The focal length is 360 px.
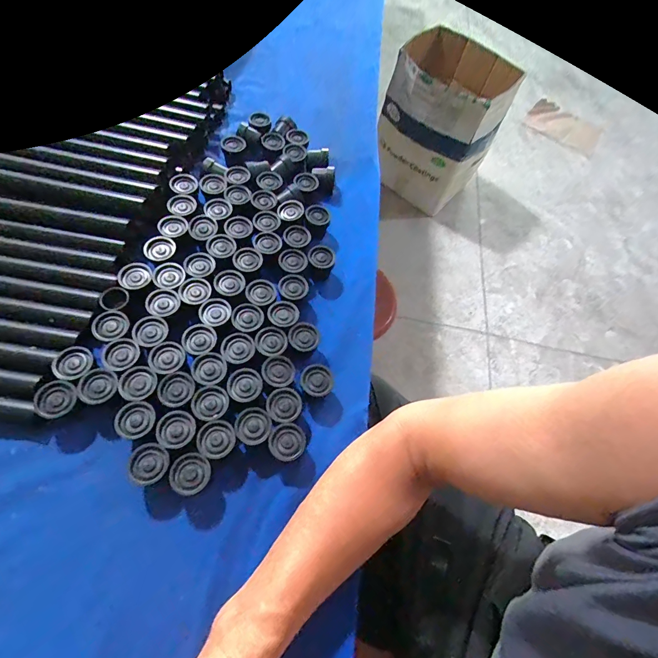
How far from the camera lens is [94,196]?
1.449ft

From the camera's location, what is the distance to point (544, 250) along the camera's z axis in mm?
1404

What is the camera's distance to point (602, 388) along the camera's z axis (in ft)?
0.665

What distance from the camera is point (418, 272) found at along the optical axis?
130.8 cm

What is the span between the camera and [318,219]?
0.486 meters

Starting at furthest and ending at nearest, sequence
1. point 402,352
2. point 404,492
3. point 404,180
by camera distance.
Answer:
point 404,180
point 402,352
point 404,492

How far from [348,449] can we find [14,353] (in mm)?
347

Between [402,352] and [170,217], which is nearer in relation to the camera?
[170,217]

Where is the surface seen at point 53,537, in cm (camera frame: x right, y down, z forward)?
(-24.4, 18.4, 32.1)

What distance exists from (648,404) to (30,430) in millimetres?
477

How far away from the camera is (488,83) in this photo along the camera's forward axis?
109.1cm

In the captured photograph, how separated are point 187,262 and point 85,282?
111 mm

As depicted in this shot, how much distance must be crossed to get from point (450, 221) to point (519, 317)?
43.7cm

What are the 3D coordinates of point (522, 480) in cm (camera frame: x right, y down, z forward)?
(12.7, 9.9, 23.8)

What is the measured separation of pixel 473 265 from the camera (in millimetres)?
1346

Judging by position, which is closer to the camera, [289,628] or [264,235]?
[289,628]

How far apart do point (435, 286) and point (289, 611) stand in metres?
1.173

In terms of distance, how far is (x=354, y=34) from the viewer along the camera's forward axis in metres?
0.731

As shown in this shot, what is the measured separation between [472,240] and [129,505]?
4.729ft

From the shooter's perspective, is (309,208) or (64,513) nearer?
(64,513)

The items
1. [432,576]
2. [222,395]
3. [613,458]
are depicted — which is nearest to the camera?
[613,458]

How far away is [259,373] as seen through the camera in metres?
0.379

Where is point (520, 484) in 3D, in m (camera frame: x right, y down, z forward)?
(0.126, 0.102, 0.240)
